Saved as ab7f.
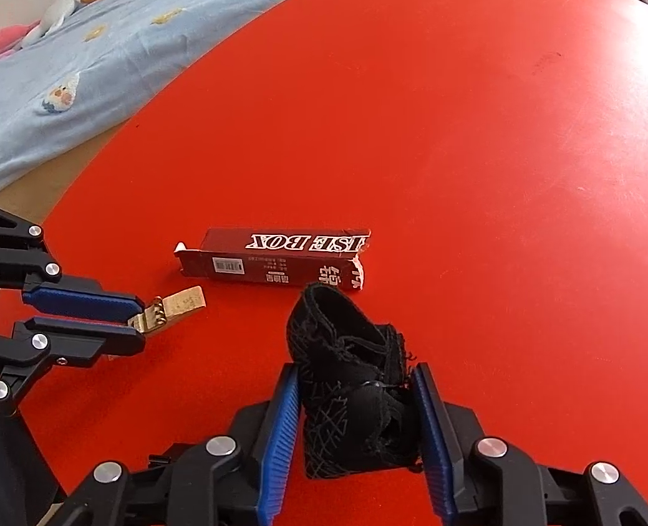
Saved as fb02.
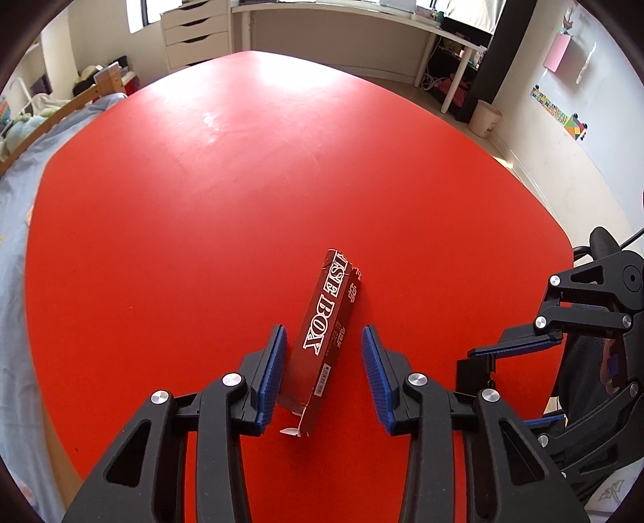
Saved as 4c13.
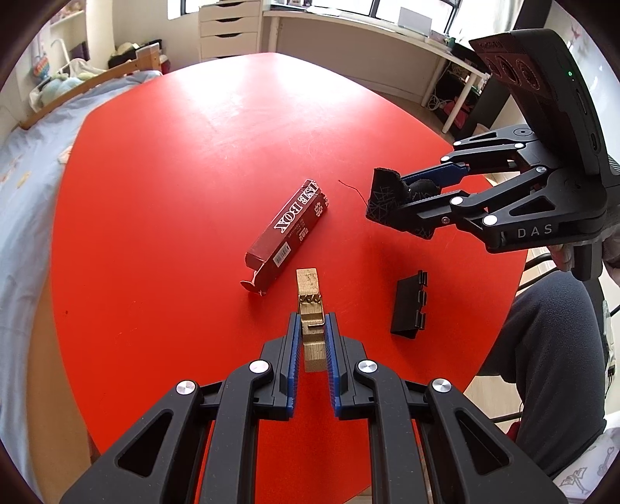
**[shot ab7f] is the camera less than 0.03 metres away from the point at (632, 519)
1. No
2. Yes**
1.

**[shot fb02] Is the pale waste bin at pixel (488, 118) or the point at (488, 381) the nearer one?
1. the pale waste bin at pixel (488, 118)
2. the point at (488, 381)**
2.

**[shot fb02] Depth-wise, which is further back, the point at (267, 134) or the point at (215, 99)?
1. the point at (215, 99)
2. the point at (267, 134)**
1.

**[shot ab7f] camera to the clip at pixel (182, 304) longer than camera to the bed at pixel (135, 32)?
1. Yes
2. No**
2.

